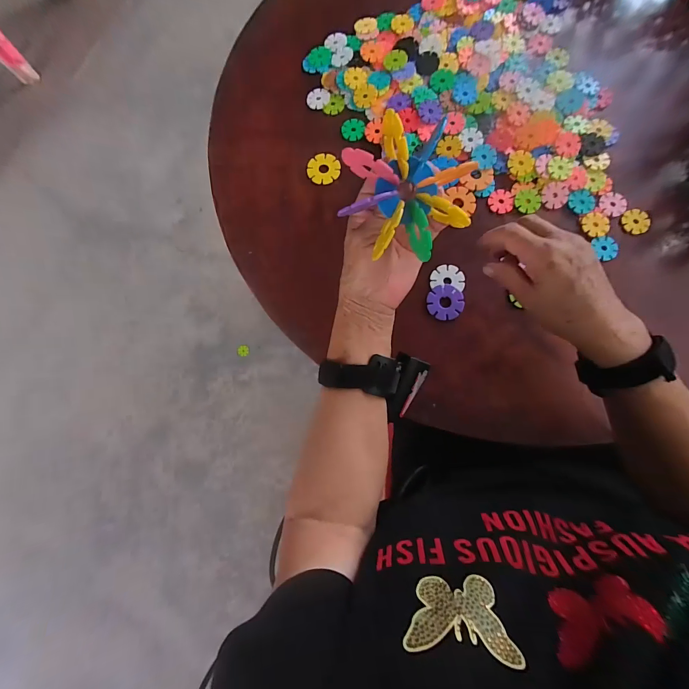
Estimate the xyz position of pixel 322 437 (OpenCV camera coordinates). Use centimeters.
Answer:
(-1.9, 8.1, 28.4)

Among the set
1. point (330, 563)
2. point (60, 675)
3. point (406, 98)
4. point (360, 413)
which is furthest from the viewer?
point (60, 675)

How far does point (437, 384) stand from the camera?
0.38 meters

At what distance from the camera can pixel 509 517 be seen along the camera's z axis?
24.1 cm

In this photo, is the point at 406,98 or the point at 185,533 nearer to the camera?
the point at 406,98

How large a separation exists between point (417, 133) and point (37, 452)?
1.15 metres

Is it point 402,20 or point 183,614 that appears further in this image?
point 183,614

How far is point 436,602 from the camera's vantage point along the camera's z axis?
182 millimetres

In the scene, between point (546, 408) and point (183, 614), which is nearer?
point (546, 408)

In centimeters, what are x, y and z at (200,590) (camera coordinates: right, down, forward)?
(-36.0, 61.5, 81.4)

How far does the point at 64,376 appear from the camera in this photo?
92.2 centimetres

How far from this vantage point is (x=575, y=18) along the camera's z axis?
48.1cm

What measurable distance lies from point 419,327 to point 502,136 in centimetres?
26.8

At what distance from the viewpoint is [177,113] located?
3.312ft

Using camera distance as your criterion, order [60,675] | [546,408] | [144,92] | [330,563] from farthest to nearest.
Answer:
1. [144,92]
2. [60,675]
3. [546,408]
4. [330,563]

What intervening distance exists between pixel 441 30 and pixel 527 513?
1.906ft

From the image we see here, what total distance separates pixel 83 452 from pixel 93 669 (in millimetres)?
519

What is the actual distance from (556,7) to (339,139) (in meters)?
0.34

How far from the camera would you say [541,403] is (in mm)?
354

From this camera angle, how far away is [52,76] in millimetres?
1058

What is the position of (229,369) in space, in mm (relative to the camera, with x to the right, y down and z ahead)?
(-329, 71, 931)

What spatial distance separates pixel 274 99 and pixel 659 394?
0.54 metres

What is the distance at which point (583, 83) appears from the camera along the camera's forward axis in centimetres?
42.1
